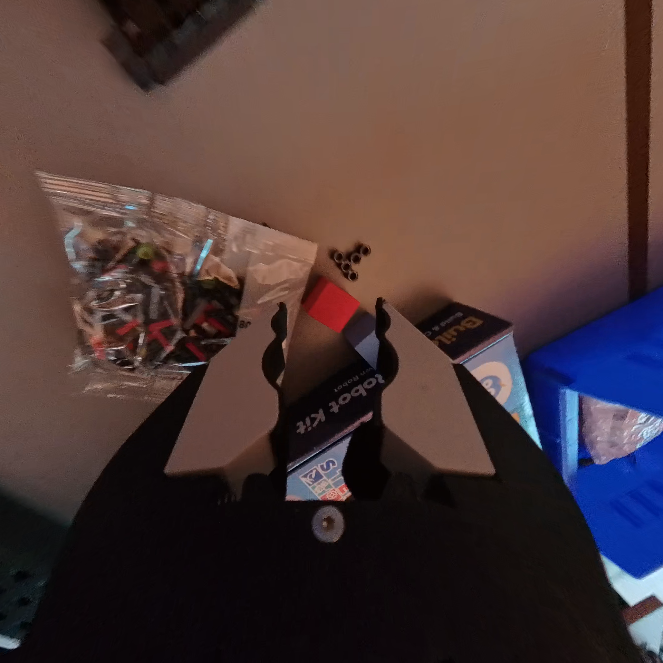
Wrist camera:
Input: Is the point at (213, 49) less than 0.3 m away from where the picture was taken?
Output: yep
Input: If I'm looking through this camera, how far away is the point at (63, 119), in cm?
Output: about 13.1 cm
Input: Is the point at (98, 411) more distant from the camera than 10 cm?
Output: yep
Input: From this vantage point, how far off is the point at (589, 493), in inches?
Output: about 12.0 in
